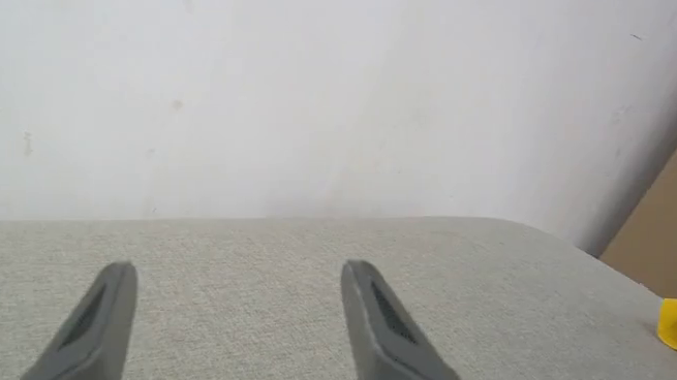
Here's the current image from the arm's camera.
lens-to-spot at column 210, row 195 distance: 51 centimetres
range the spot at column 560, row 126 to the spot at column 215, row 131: 55 centimetres
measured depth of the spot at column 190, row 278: 28 centimetres
